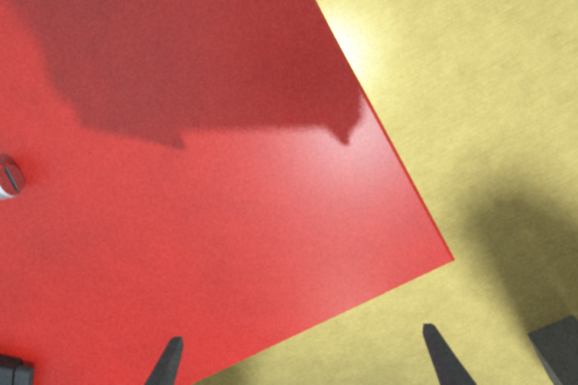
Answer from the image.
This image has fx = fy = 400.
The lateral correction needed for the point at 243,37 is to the left.
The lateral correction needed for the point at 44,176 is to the left.
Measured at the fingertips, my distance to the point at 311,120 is 11.8 centimetres.
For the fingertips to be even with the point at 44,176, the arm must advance 11.6 centimetres.
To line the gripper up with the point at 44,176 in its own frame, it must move 0.8 centimetres up.
